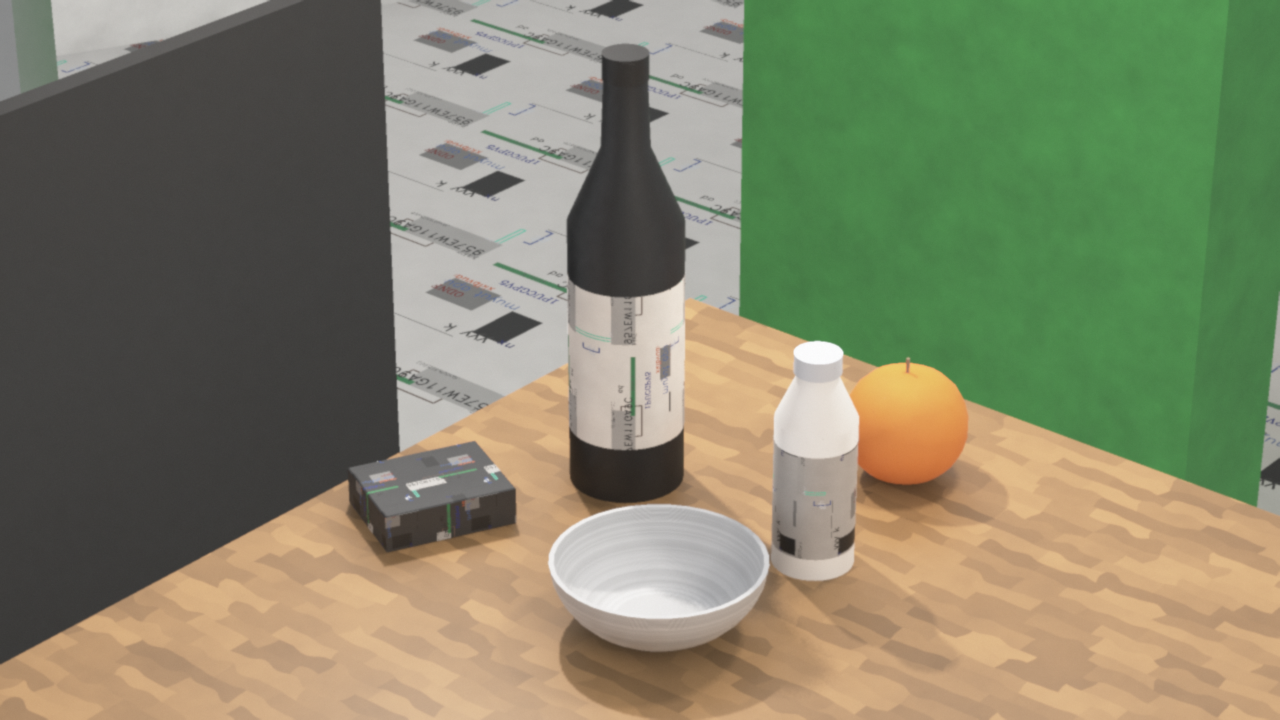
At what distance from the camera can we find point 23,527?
229.2 centimetres

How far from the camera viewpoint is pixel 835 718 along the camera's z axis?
1803 mm

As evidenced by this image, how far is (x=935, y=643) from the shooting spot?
187.5cm

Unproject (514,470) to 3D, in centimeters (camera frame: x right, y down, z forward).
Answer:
(-8.4, 7.4, 206.4)

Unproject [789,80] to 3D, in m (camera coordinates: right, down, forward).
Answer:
(0.162, -0.304, 3.360)

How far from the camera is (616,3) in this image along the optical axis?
5.216m

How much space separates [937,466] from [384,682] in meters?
0.409

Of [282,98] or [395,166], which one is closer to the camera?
[282,98]

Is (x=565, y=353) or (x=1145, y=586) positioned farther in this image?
(x=565, y=353)

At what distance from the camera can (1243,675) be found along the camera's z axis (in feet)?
6.048

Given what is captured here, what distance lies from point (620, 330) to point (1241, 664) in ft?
1.439

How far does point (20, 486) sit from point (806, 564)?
2.156ft

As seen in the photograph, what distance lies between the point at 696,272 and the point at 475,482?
231.0cm

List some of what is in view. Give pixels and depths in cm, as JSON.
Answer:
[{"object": "bottle", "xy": [626, 303], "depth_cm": 195.8}]

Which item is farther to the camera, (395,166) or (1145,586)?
(395,166)

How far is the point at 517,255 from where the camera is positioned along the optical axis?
14.236ft

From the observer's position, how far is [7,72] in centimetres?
303.5

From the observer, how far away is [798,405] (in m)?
1.895
